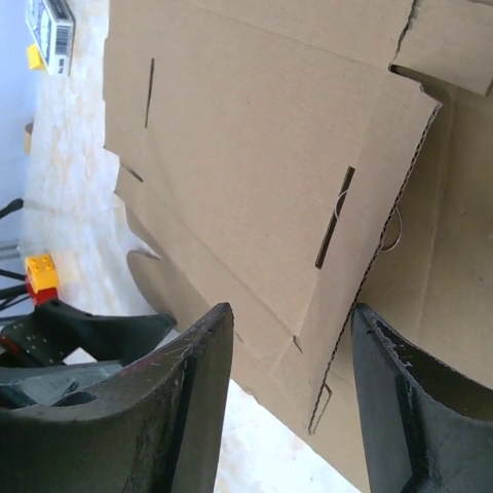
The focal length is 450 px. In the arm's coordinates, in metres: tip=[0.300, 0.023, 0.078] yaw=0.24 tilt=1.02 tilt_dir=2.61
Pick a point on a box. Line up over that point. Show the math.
Box: at (280, 102)
Where the gripper would land: (406, 276)
Error right in the picture: about -0.080 m
Error up in the picture: about 0.075 m
Picture right, in the arm's axes = (cos(yaw), sin(yaw)) = (cos(0.24), sin(0.24)) = (0.971, 0.238)
Picture up, in the arm's axes = (-sin(yaw), cos(yaw)) = (-0.238, 0.971)
Move = error right * picture right + error up * picture up = -0.080 * (0.971, 0.238) + 0.075 * (-0.238, 0.971) = (-0.096, 0.054) m
Target = tip + move = (0.300, 0.023) + (-0.096, 0.054) = (0.204, 0.077) m
Length of the move = sqrt((-0.096)^2 + 0.054^2) = 0.110 m
Lined up before the move (within 0.02 m)? 0.110 >= 0.02, so no
